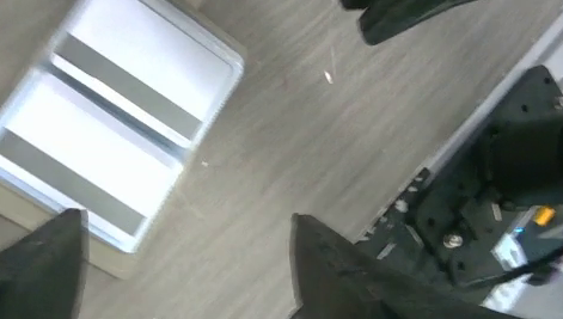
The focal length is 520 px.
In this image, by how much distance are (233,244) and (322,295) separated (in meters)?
0.195

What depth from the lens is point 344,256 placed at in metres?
0.110

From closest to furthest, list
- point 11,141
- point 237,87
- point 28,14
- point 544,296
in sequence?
point 11,141
point 28,14
point 237,87
point 544,296

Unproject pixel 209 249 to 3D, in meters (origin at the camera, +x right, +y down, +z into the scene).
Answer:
(-0.042, 0.052, 0.298)

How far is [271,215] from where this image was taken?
32.3 cm

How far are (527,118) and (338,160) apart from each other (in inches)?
7.20

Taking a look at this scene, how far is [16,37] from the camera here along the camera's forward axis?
0.830 ft

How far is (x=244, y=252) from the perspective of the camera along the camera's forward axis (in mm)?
309

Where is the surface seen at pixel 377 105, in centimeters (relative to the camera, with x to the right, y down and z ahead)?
(6.5, -3.8, 37.8)

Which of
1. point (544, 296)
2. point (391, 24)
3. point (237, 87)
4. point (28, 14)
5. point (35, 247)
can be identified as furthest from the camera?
point (544, 296)

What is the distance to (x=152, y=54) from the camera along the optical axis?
0.892 feet

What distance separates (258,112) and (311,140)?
41 mm

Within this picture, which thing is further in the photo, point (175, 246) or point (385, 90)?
point (385, 90)

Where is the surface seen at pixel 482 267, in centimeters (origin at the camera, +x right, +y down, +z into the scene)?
(14.3, 7.8, 40.0)

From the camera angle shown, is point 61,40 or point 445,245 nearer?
point 61,40

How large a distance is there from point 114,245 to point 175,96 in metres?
0.087

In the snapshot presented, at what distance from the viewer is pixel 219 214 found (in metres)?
0.303

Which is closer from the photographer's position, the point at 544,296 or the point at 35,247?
the point at 35,247

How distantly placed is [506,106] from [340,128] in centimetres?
15.6

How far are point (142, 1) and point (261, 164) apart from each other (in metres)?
0.119

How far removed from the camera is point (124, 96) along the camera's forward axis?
0.870ft

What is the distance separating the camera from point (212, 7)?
12.48 inches

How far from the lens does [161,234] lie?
0.284 meters
